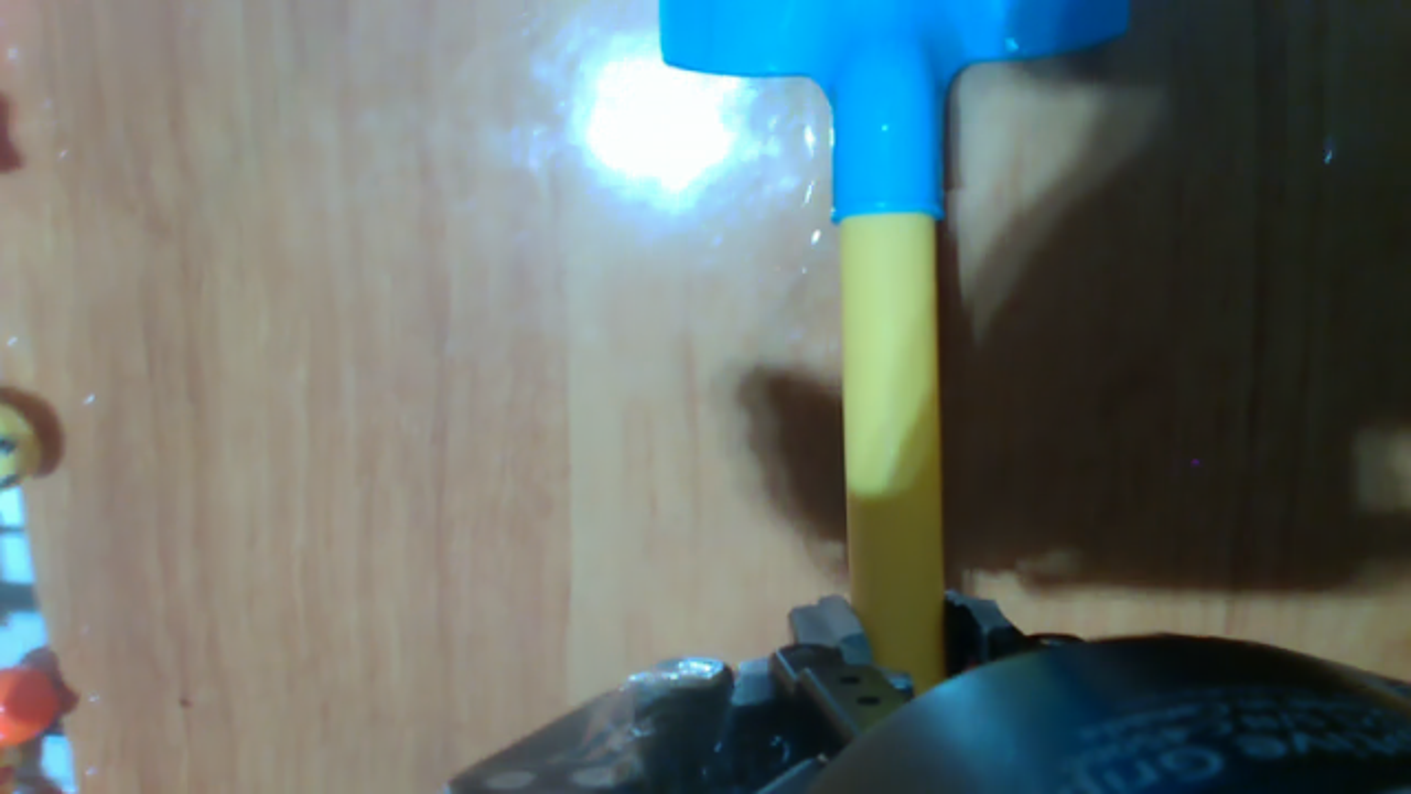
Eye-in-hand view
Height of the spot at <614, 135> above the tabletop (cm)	0.0
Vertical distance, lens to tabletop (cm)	25.2
